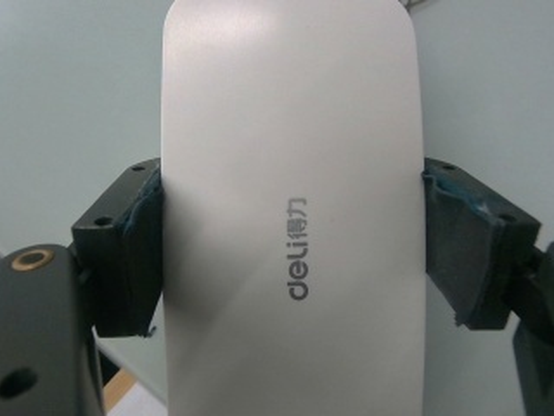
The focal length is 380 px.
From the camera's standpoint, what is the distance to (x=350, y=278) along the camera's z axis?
0.100 meters

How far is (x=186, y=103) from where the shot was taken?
0.329 feet

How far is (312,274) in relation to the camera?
0.325 feet

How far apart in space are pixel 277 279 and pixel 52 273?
0.170 ft

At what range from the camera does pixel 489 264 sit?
77 millimetres

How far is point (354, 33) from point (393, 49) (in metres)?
0.012

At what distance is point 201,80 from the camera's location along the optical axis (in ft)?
0.331

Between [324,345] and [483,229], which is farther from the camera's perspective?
[324,345]

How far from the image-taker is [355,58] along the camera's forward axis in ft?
0.335

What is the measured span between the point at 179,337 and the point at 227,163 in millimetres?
48

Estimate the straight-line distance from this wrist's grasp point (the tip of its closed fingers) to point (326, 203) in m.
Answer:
0.013

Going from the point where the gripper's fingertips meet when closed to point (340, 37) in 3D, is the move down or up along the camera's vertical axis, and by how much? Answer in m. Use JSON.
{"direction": "up", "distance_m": 0.042}

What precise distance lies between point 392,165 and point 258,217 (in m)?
0.038

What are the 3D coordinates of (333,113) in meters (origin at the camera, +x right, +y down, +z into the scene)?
(0.015, -0.025, 0.101)

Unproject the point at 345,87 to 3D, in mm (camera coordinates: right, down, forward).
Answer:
(18, -32, 102)

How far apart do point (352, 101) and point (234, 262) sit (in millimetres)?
53

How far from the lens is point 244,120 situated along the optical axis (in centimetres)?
10.0

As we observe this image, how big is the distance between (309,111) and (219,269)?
0.048 m

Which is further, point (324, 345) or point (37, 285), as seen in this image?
point (324, 345)

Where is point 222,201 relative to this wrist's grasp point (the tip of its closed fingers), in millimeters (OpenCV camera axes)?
(-17, 3, -9)

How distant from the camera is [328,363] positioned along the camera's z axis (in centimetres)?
10.0

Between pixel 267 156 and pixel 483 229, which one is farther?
pixel 267 156

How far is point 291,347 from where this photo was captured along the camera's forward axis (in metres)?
0.100

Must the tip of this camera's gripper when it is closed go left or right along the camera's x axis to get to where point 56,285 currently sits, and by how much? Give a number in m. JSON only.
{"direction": "left", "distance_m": 0.042}

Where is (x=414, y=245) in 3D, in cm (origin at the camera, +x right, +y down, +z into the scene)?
(3.7, 1.0, 10.3)
